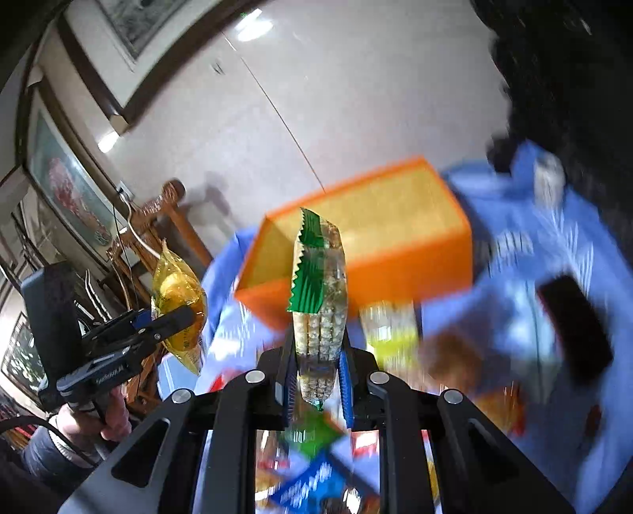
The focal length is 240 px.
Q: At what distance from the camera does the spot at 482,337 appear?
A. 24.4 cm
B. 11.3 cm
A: A. 24.4 cm
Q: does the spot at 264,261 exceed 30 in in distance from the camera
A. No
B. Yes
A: A. No
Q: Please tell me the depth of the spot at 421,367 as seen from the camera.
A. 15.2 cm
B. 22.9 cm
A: B. 22.9 cm
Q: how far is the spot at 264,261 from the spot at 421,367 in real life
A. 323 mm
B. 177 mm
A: A. 323 mm
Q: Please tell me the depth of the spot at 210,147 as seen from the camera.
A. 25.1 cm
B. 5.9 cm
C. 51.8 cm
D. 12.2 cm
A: C. 51.8 cm
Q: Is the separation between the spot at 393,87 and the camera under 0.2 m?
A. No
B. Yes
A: A. No
